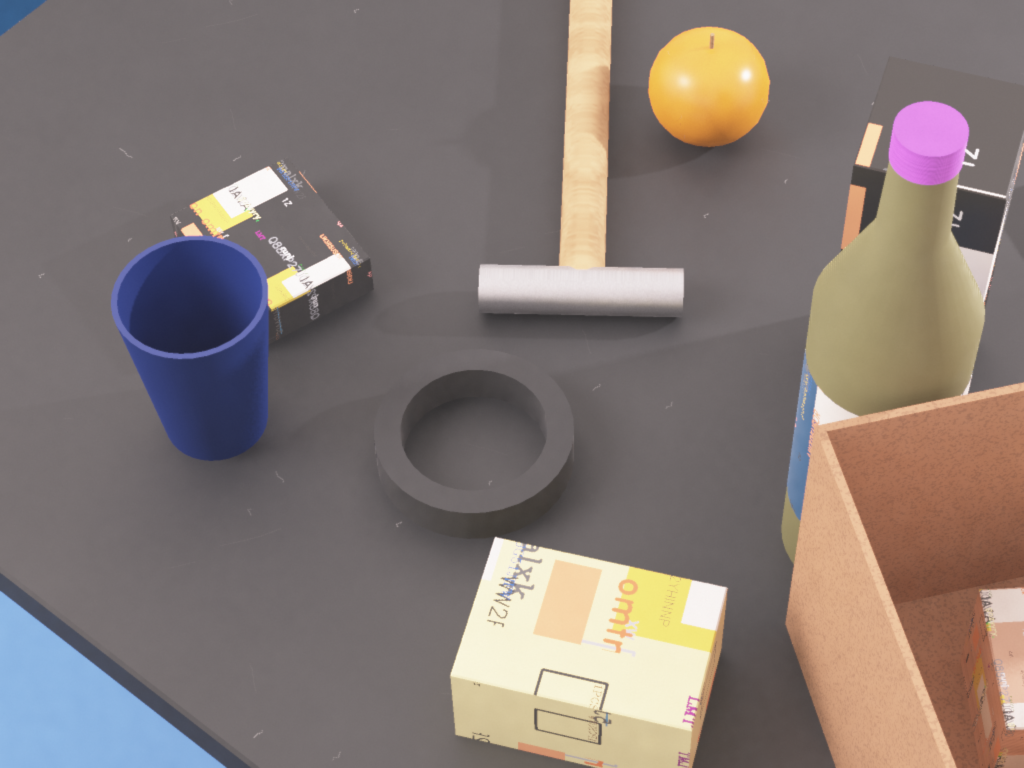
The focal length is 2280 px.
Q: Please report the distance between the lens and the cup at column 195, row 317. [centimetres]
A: 119cm
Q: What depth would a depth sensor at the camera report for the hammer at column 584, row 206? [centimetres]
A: 126cm
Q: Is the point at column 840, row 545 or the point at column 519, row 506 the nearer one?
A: the point at column 840, row 545
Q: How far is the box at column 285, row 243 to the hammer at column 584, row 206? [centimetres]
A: 17cm
